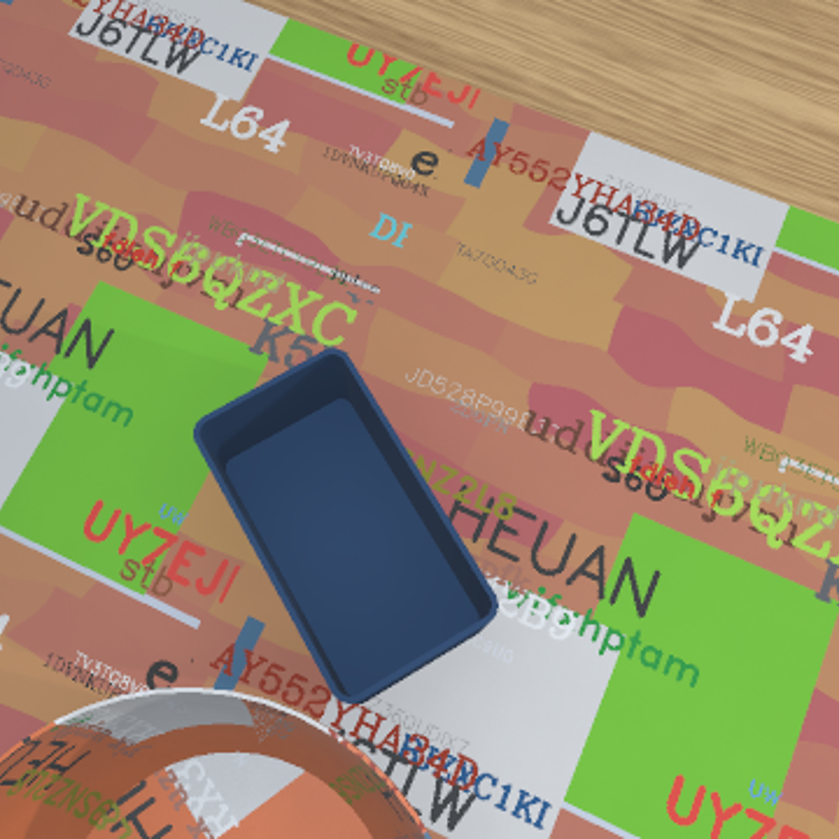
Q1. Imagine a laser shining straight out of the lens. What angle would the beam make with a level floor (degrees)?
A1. 73

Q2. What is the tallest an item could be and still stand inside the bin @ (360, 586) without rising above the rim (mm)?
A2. 42

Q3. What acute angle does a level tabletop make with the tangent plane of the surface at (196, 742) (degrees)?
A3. 67

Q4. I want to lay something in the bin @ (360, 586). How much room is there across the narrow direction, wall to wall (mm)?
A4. 48

